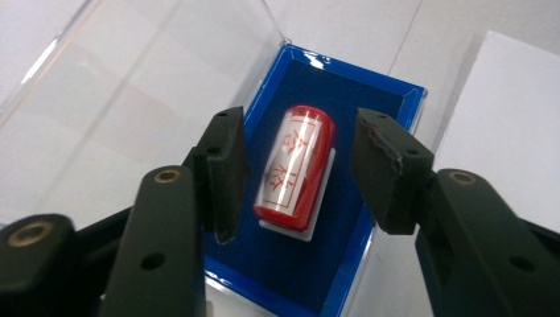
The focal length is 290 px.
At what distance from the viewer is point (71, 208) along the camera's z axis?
0.167 meters

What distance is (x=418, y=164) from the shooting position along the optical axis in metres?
0.077

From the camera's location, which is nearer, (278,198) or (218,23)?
(278,198)

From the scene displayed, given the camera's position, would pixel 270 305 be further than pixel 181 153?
No

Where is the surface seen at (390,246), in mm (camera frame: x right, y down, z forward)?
(56, 44, 144)

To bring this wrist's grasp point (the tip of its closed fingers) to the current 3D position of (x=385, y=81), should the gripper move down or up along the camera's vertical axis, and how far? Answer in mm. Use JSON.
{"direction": "up", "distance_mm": 37}

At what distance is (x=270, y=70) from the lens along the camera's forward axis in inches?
6.35

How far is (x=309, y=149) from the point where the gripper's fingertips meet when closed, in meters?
0.010

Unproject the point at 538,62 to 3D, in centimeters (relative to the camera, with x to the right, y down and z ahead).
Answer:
(14.7, -5.5, 16.3)

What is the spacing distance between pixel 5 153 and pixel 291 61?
0.628 ft

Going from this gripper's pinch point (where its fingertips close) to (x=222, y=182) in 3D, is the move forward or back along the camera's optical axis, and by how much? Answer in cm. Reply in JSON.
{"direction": "back", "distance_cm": 2.8}

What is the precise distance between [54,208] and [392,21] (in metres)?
0.239

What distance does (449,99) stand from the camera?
0.542ft

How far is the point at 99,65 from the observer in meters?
0.198

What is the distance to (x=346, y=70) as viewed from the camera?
16.0 centimetres

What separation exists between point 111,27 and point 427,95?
22.1 cm

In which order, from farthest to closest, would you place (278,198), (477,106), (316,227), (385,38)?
(385,38), (477,106), (316,227), (278,198)

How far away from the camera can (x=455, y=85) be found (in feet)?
0.549

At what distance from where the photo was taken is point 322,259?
13.2cm

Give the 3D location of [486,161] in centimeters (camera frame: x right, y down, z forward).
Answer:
(10.8, 0.2, 14.9)

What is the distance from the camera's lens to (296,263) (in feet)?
0.435

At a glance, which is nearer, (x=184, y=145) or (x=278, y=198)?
(x=278, y=198)

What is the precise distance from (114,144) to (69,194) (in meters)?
0.039

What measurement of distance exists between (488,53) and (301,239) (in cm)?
15.2

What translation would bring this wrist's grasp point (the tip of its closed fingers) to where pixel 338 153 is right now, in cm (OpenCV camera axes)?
(2.5, 0.2, 3.9)

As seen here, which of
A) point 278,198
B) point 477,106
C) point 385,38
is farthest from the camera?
point 385,38
